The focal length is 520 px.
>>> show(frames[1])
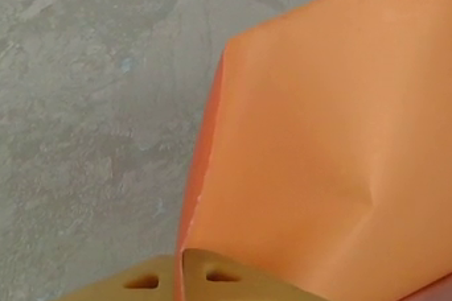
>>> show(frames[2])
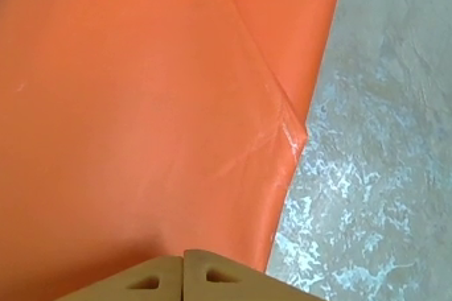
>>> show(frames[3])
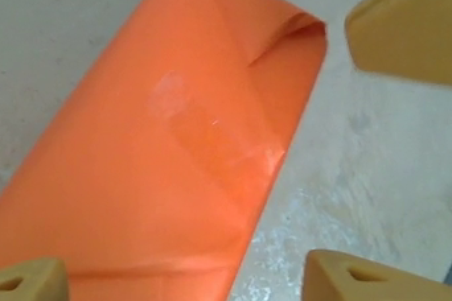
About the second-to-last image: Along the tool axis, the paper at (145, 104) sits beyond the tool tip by 16 mm.
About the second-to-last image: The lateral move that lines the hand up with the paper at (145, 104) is 7 mm left.
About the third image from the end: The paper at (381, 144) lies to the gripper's right.
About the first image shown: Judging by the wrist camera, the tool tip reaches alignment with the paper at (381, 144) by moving up.
